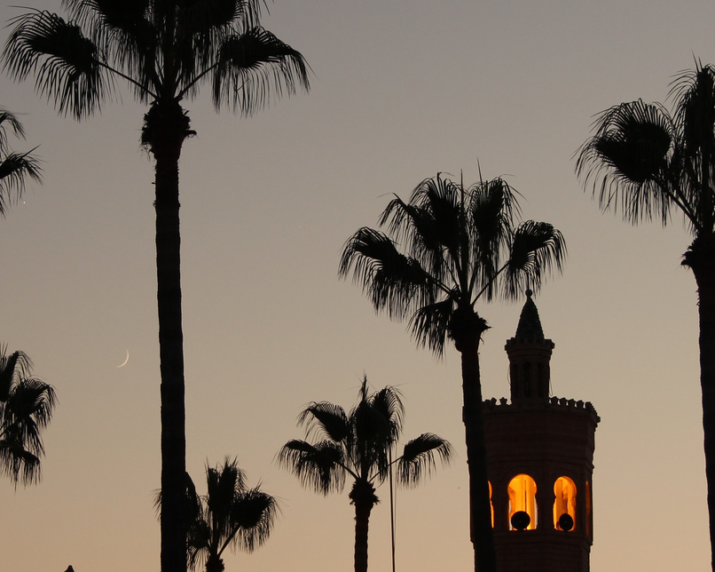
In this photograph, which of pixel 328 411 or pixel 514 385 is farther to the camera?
pixel 514 385

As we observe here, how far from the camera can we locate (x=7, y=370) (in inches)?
1314

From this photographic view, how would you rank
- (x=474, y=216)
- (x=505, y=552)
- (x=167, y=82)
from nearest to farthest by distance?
1. (x=167, y=82)
2. (x=474, y=216)
3. (x=505, y=552)

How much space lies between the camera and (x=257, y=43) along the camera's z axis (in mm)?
20393

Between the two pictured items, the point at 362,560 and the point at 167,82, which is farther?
the point at 362,560

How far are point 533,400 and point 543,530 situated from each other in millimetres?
5302

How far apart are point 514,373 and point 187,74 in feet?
130

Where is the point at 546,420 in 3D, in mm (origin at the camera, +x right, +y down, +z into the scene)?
(7156, 5105, 56549)

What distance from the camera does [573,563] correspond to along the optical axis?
54.5m

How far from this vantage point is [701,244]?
22691 millimetres

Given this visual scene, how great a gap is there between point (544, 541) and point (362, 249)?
2936cm

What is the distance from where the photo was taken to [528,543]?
54330 millimetres

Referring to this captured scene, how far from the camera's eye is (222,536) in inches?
1592

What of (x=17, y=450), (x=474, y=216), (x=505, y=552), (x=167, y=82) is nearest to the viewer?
(x=167, y=82)

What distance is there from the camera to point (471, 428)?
25.4 meters

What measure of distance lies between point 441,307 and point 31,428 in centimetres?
1184

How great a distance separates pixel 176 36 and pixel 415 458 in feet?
66.3

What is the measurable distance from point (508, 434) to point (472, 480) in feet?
103

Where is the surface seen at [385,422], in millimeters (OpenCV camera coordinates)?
(711, 3462, 37757)

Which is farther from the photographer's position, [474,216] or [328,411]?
[328,411]

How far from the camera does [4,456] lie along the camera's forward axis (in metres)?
33.1

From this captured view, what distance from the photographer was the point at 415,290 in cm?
2695

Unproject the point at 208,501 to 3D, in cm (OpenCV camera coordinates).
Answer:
(-408, 587, 4037)
